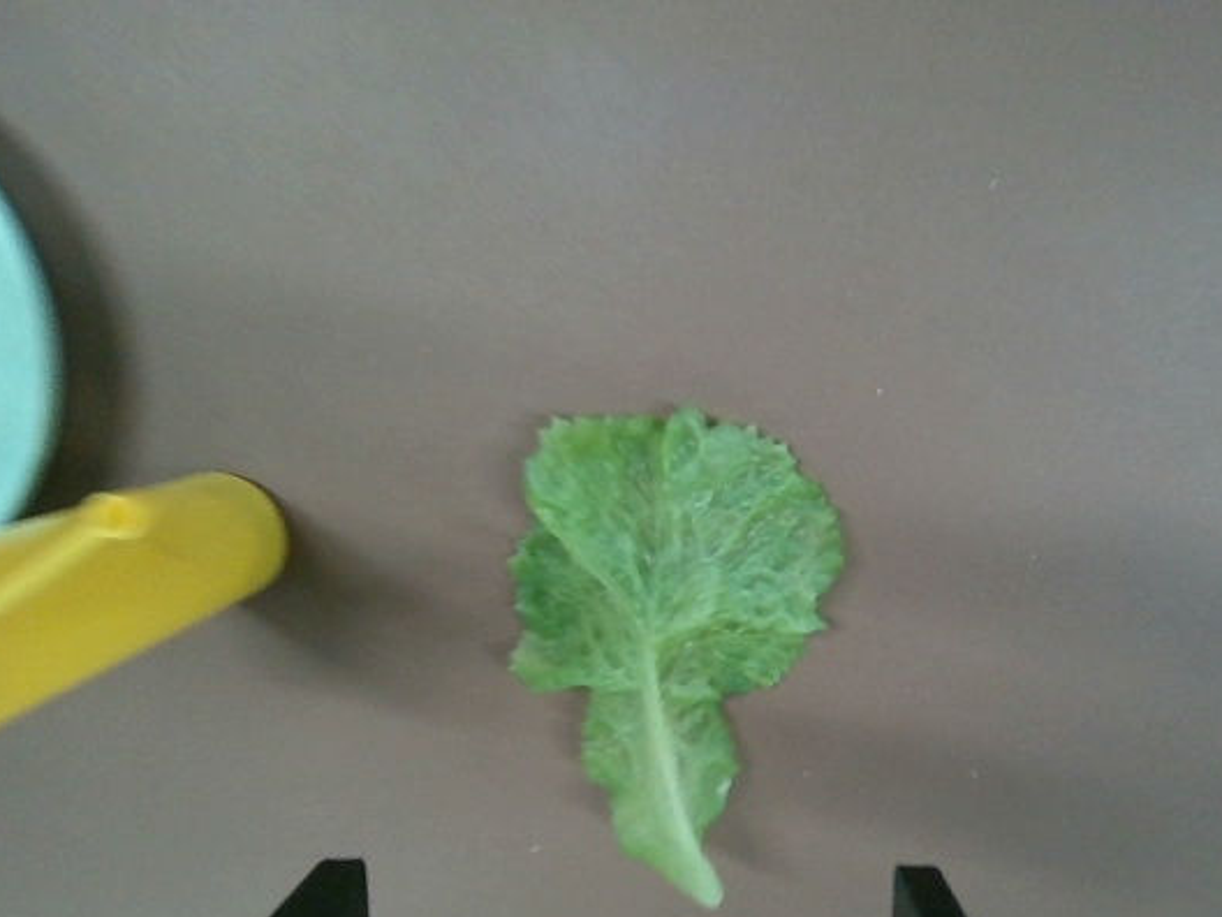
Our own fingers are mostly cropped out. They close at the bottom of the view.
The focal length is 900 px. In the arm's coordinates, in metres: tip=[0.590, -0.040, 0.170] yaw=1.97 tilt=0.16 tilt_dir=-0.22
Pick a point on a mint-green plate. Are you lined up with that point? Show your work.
Mint-green plate: at (5, 341)
Going straight down, the gripper lands at: (702, 627)
Error right in the image ~ -0.248 m
Error up in the image ~ 0.098 m
Image right, in the arm's axes = (cos(yaw), sin(yaw)) = (cos(1.97), sin(1.97)) = (-0.389, 0.921)
Image up, in the arm's axes = (-sin(yaw), cos(yaw)) = (-0.921, -0.389)
Move = error right * image right + error up * image up = -0.248 * (-0.389, 0.921) + 0.098 * (-0.921, -0.389) = (0.006, -0.267) m
Target = tip + move = (0.590, -0.040) + (0.006, -0.267) = (0.596, -0.307) m
Distance to move = sqrt(0.006**2 + (-0.267)**2) = 0.267 m
Lined up (within 0.02 m)? 0.267 >= 0.02, so no
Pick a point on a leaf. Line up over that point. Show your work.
Leaf: at (679, 556)
Going straight down, the gripper lands at: (702, 627)
Error right in the image ~ -0.008 m
Error up in the image ~ 0.025 m
Image right, in the arm's axes = (cos(yaw), sin(yaw)) = (cos(1.97), sin(1.97)) = (-0.389, 0.921)
Image up, in the arm's axes = (-sin(yaw), cos(yaw)) = (-0.921, -0.389)
Move = error right * image right + error up * image up = -0.008 * (-0.389, 0.921) + 0.025 * (-0.921, -0.389) = (-0.020, -0.017) m
Target = tip + move = (0.590, -0.040) + (-0.020, -0.017) = (0.570, -0.057) m
Distance to move = sqrt((-0.020)**2 + (-0.017)**2) = 0.026 m
Lined up before moving (within 0.02 m)? 0.026 >= 0.02, so no
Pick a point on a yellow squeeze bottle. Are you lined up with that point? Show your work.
Yellow squeeze bottle: at (61, 596)
Going straight down, the gripper lands at: (702, 627)
Error right in the image ~ -0.156 m
Error up in the image ~ 0.035 m
Image right, in the arm's axes = (cos(yaw), sin(yaw)) = (cos(1.97), sin(1.97)) = (-0.389, 0.921)
Image up, in the arm's axes = (-sin(yaw), cos(yaw)) = (-0.921, -0.389)
Move = error right * image right + error up * image up = -0.156 * (-0.389, 0.921) + 0.035 * (-0.921, -0.389) = (0.028, -0.157) m
Target = tip + move = (0.590, -0.040) + (0.028, -0.157) = (0.618, -0.197) m
Distance to move = sqrt(0.028**2 + (-0.157)**2) = 0.159 m
Lined up (within 0.02 m)? 0.159 >= 0.02, so no
